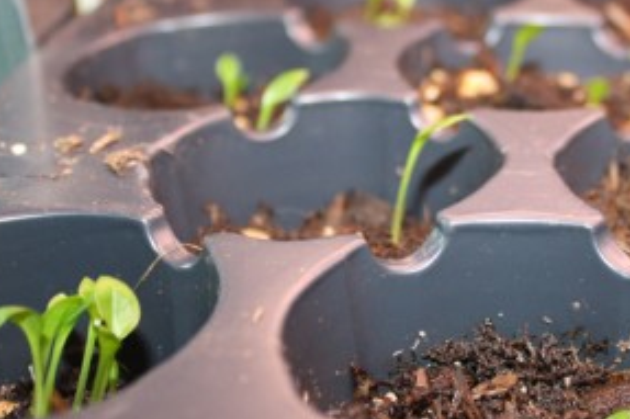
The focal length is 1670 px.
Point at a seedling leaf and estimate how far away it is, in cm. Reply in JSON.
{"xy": [413, 167], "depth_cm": 23.3}
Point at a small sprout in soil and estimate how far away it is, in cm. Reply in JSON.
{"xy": [58, 332], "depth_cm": 18.4}
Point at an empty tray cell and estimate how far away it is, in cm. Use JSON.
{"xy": [521, 308], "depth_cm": 20.0}
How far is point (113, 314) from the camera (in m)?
0.18
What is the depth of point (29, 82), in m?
0.23
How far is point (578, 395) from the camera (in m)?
0.19
